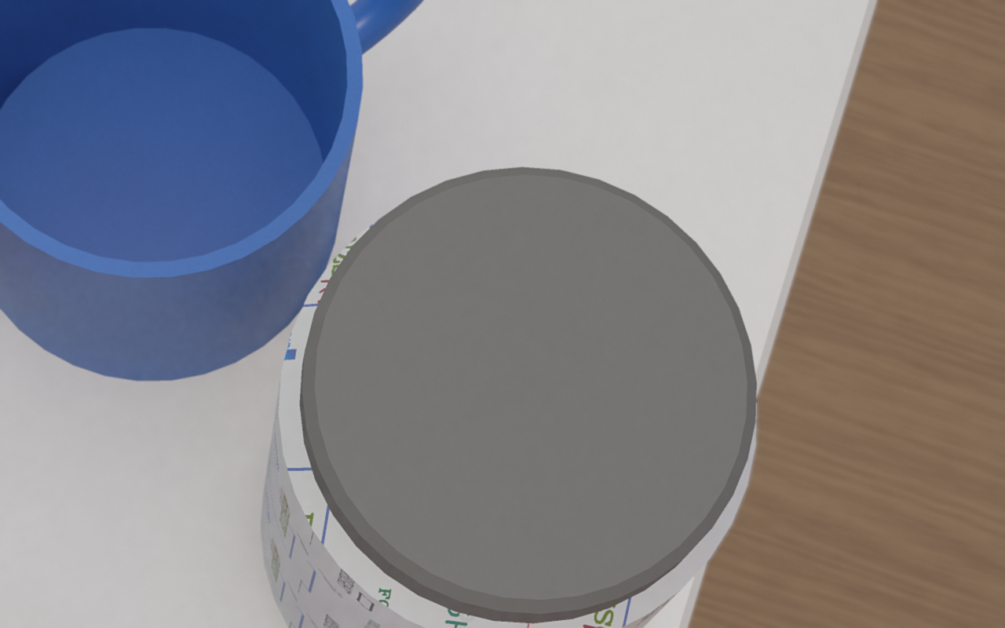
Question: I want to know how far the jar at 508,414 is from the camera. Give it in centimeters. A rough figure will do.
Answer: around 52 cm

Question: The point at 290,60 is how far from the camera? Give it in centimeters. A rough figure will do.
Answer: around 65 cm

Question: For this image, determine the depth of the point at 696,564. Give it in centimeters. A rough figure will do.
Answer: around 53 cm

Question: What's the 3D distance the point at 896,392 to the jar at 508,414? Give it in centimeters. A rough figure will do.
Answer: around 95 cm

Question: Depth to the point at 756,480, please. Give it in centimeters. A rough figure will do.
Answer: around 143 cm

